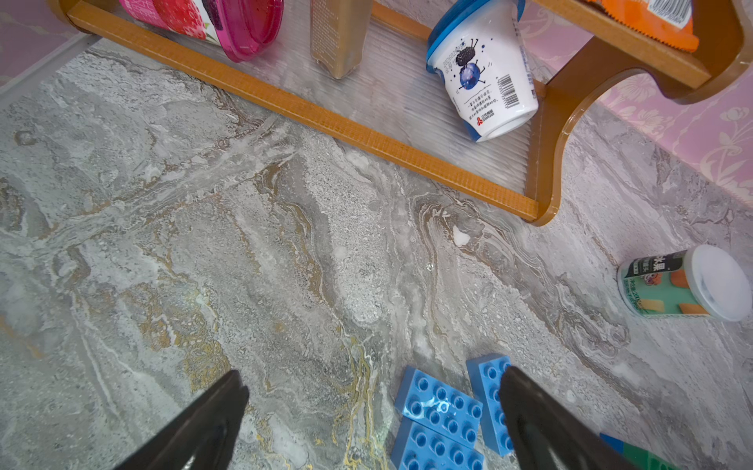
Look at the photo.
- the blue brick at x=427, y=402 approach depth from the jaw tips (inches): 2.5
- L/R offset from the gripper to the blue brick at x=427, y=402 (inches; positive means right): +1.6
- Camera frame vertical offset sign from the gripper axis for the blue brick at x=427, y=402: down
